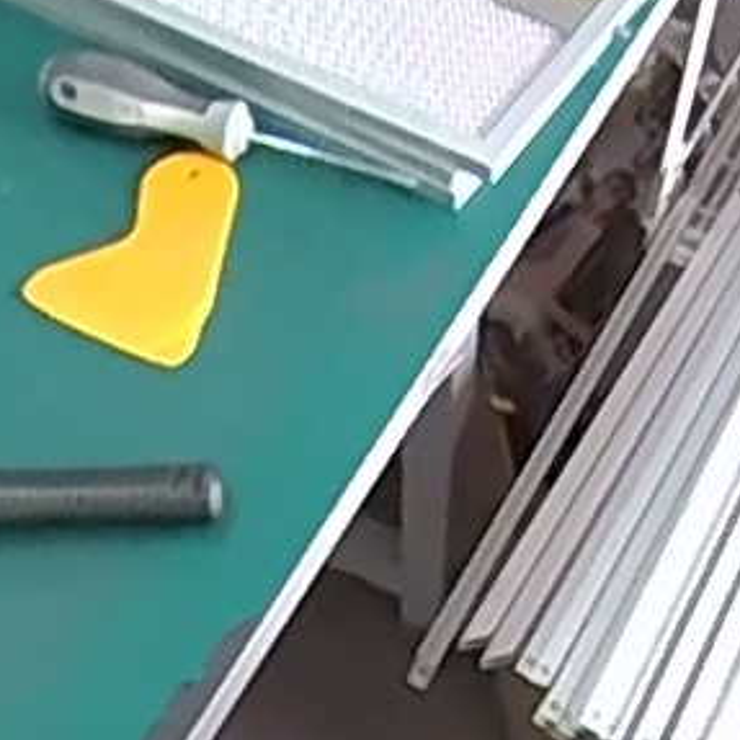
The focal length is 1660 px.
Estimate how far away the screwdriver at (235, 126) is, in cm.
66.1
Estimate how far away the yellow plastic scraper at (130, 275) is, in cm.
64.5
